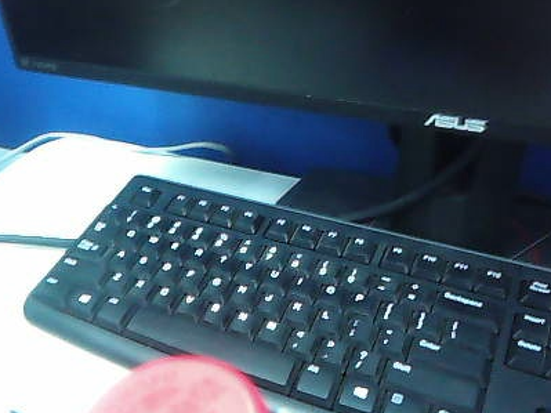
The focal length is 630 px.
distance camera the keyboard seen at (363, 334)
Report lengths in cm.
That's 37.3 cm.
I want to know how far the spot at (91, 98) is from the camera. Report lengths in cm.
62.8 cm, roughly.
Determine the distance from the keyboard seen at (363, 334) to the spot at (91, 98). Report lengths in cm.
Approximately 39.5 cm.
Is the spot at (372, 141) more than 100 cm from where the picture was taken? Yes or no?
no
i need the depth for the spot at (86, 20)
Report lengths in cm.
39.8 cm.
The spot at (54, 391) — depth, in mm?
Depth: 376 mm.
